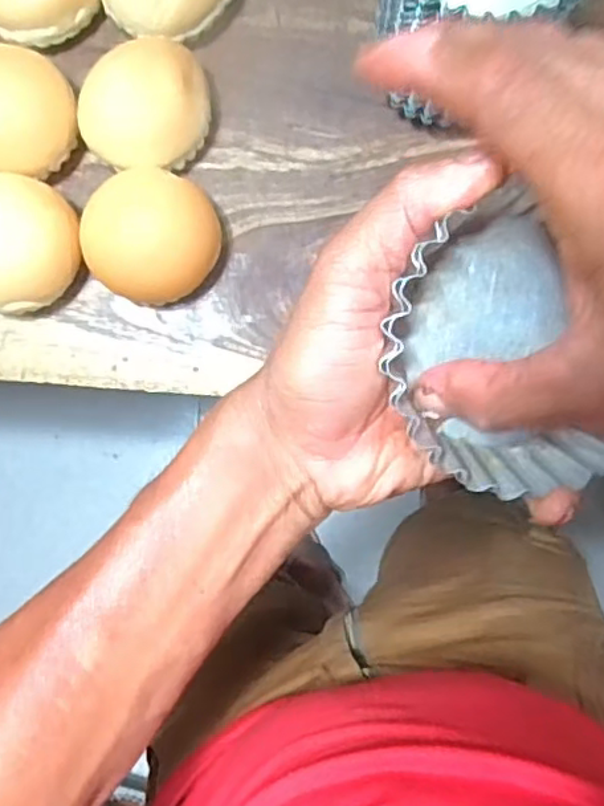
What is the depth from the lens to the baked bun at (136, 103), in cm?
50.8
